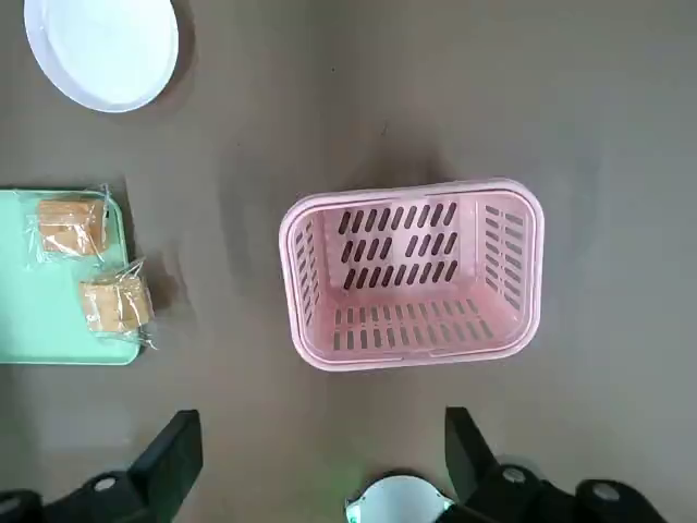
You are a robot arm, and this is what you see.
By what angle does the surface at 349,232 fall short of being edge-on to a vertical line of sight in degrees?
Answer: 89
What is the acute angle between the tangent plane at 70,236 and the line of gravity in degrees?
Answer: 87
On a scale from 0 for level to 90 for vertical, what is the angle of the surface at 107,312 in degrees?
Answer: 4
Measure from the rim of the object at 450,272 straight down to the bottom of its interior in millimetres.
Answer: 156
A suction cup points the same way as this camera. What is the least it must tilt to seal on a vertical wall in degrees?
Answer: 74
